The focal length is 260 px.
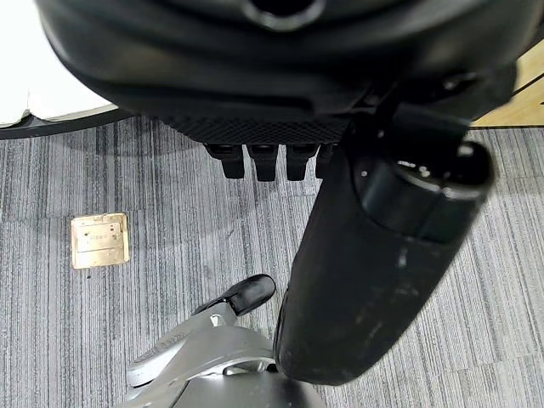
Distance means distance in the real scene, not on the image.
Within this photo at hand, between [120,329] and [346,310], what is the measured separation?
0.681m

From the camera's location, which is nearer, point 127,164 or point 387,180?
point 387,180

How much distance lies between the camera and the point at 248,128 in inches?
2.83

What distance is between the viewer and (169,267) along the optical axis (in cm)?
60.9

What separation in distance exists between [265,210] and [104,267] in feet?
1.286

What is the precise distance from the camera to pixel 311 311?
2.79 inches

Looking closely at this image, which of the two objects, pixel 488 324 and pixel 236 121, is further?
pixel 488 324

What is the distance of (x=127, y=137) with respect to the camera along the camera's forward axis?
25.65 inches

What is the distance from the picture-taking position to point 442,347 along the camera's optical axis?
2.148 feet

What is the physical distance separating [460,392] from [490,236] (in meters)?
0.416

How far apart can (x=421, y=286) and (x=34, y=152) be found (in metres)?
0.860

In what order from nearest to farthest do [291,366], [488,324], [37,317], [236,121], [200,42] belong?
[200,42], [236,121], [291,366], [37,317], [488,324]

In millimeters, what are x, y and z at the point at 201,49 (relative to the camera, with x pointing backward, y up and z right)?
(-46, 29, -14)

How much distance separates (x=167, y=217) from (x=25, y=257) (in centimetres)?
32.1

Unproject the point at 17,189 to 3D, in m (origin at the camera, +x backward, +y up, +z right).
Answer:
(-0.602, 0.056, -0.625)

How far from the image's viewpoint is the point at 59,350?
56.3 cm

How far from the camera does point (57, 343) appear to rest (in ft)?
1.850

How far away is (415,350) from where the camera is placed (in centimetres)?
64.5

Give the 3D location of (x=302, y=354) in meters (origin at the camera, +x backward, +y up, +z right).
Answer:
(-0.082, -0.045, 0.006)

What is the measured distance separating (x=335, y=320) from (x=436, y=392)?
78.2cm

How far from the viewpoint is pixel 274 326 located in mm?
610

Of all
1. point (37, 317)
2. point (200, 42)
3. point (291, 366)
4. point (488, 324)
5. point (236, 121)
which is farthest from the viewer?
point (488, 324)

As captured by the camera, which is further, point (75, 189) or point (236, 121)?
point (75, 189)
